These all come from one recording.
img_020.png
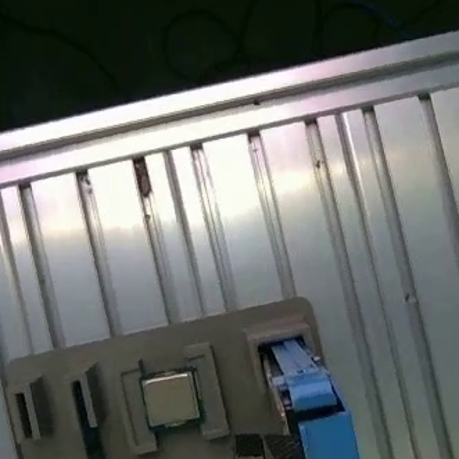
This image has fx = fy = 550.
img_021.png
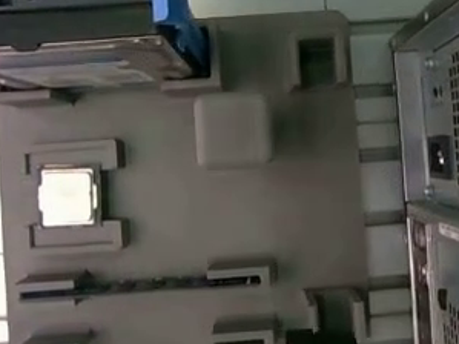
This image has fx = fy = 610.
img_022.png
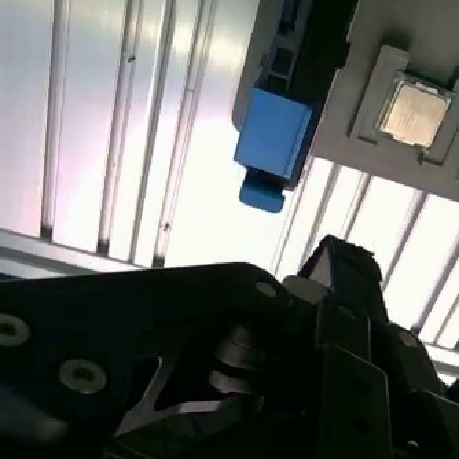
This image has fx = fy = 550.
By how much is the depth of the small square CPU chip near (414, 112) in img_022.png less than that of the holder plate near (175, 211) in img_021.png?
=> 5.2 centimeters
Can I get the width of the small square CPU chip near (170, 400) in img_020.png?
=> 3.4 centimeters
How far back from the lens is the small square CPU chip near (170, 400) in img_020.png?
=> 34.9 centimeters
